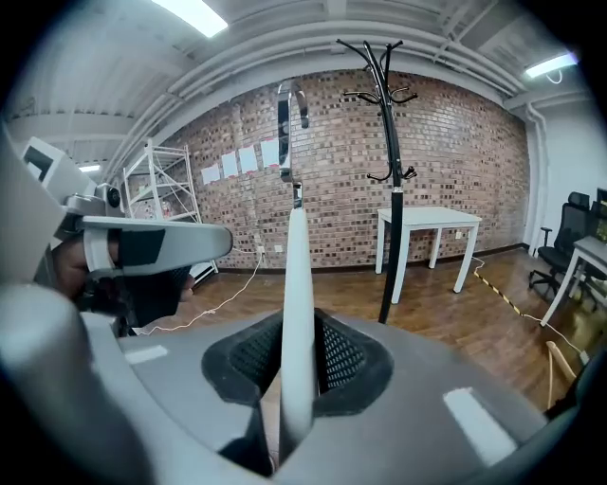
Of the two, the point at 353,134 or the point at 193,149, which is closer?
the point at 353,134

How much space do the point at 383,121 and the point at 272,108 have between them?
138.1cm

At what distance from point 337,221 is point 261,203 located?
883mm

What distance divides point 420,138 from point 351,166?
33.60 inches

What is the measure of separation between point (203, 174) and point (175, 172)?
58.8 centimetres

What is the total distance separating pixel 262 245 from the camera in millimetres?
1779

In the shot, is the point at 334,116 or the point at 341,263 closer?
the point at 334,116

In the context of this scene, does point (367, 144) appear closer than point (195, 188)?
Yes

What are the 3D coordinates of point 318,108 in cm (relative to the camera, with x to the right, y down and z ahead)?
(16.2, -134.2, 116.1)

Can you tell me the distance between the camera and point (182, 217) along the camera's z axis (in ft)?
5.085

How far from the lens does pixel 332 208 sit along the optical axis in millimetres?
1489

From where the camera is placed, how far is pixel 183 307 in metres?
1.298

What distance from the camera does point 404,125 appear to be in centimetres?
105.4

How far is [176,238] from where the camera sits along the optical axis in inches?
2.90

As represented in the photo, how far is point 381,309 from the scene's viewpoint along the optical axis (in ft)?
2.361

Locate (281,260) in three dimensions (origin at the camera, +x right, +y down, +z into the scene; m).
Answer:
(-0.269, 0.263, 1.800)

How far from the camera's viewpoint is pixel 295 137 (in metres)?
1.304
